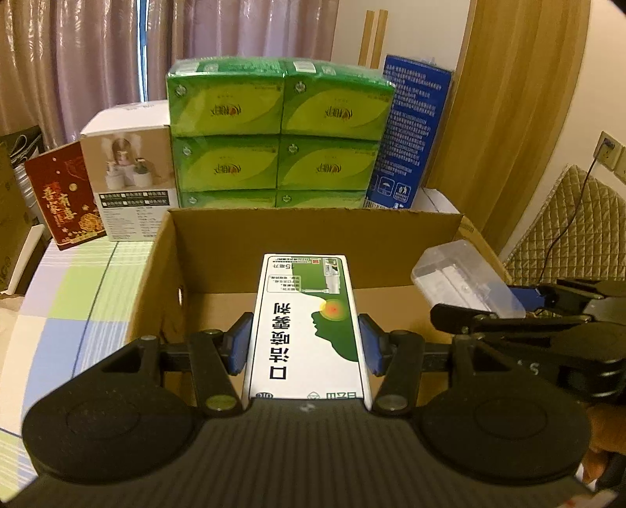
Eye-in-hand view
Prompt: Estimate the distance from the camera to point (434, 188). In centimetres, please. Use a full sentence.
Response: The depth at point (434, 188) is 63.6 centimetres.

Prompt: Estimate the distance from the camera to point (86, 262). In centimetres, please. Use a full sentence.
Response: The depth at point (86, 262) is 35.0 centimetres.

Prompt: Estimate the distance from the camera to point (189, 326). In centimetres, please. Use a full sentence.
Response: The depth at point (189, 326) is 30.4 centimetres.

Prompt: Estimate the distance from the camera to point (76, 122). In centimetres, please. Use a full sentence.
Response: The depth at point (76, 122) is 93.9 centimetres.

